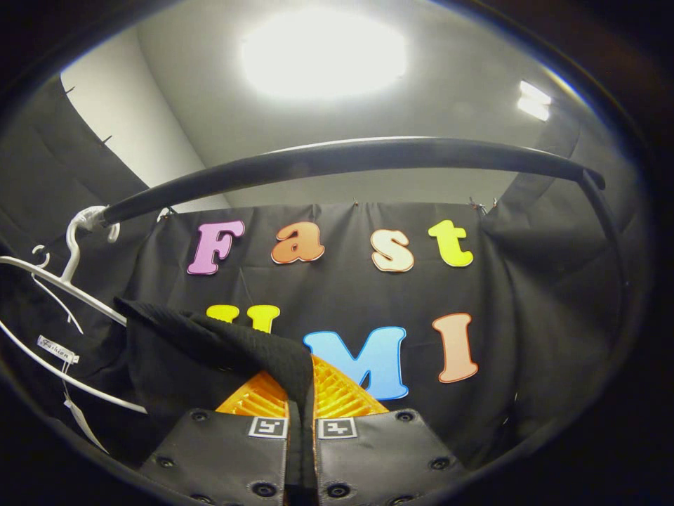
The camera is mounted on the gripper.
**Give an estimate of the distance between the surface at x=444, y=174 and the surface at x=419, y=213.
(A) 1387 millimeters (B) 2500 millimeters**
(A) 1387 millimeters

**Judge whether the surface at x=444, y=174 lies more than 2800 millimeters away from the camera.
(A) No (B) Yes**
(A) No

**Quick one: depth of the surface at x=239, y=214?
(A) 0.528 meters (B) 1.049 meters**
(B) 1.049 meters

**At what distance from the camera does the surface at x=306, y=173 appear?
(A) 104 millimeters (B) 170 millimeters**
(A) 104 millimeters

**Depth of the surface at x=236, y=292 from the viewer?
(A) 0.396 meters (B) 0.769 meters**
(B) 0.769 meters

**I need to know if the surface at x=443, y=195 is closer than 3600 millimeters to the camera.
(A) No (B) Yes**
(B) Yes

